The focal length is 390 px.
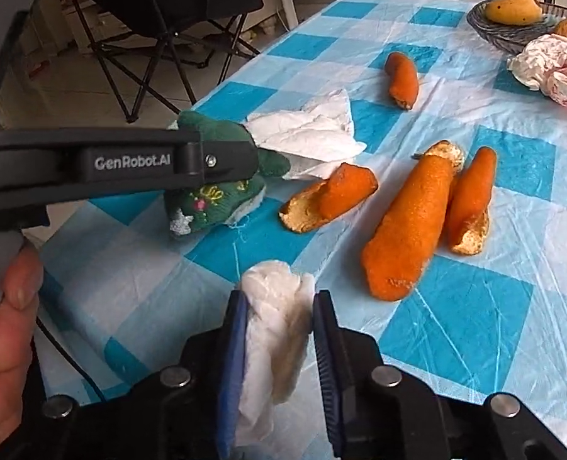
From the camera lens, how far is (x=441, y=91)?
0.255 m

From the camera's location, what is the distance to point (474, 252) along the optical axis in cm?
15.9

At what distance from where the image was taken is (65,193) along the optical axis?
0.276 feet

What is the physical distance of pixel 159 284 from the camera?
188 millimetres

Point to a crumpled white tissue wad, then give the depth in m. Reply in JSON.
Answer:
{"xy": [277, 342], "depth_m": 0.108}

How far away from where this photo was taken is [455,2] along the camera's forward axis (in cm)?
37.0

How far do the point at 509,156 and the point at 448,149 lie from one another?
0.163ft

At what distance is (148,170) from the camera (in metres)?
0.102

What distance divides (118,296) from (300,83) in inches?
8.53

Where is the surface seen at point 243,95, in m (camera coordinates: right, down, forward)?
(-0.033, -0.112, 0.307)

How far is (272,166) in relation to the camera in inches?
7.78

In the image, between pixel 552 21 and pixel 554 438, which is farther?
pixel 552 21

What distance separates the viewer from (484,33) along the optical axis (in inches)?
11.03

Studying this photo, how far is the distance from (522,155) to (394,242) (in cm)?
11.3

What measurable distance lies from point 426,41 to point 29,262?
0.353 meters

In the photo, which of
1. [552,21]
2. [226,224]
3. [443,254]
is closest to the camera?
[443,254]

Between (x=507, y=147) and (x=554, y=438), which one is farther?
(x=507, y=147)

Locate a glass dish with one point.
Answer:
[525, 30]

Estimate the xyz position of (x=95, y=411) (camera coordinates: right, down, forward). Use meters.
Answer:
(-0.039, 0.039, 0.068)
